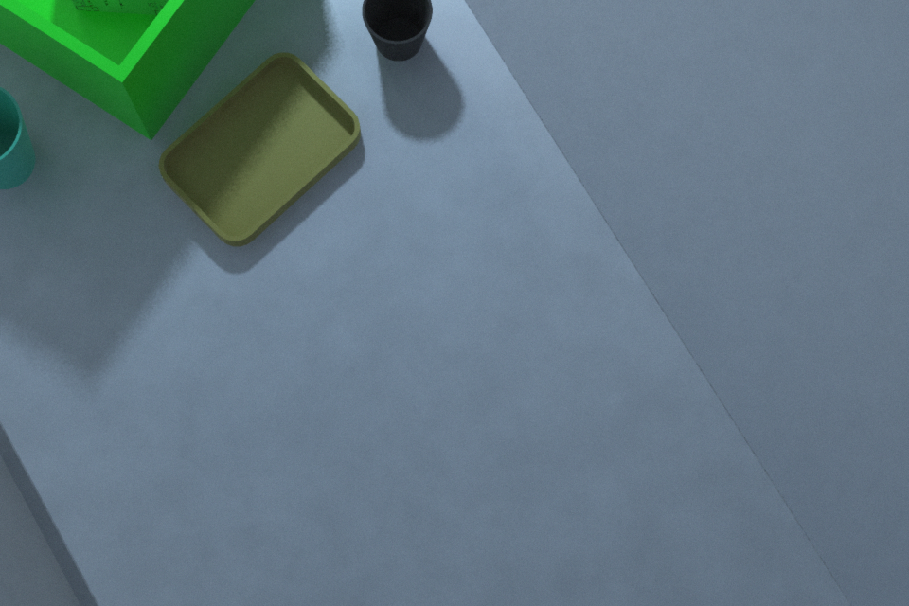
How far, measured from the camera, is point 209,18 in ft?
5.603

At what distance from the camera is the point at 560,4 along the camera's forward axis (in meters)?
2.819

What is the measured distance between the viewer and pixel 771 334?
2688mm

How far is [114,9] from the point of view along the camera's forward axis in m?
1.784

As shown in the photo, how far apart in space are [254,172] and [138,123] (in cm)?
13.0

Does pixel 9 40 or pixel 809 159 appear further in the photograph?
pixel 809 159

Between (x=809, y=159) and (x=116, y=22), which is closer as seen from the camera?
(x=116, y=22)

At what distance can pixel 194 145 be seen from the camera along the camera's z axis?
1757mm

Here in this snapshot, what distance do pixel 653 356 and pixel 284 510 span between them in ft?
1.348

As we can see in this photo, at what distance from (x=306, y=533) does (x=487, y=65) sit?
53.6cm

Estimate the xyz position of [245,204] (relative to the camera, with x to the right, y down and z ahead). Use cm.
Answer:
(-22.0, -10.4, 174.3)

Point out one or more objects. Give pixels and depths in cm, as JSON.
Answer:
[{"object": "cup", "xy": [398, 26], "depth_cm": 179.1}]

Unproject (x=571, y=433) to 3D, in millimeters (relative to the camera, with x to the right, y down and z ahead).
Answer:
(120, 133, 1693)

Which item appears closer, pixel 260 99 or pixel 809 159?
pixel 260 99

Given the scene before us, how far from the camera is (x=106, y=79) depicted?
1.624 metres

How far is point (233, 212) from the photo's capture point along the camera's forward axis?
68.52 inches

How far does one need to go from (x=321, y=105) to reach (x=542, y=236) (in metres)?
0.275

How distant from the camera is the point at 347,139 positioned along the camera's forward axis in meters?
1.761
